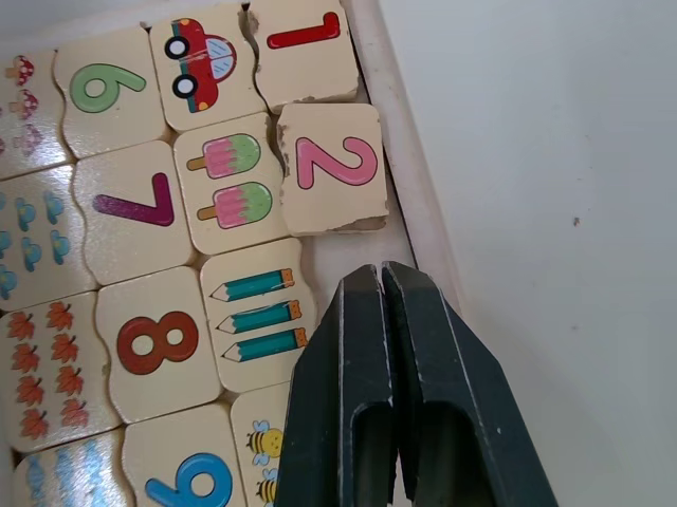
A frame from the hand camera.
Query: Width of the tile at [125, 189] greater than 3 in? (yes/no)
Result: No.
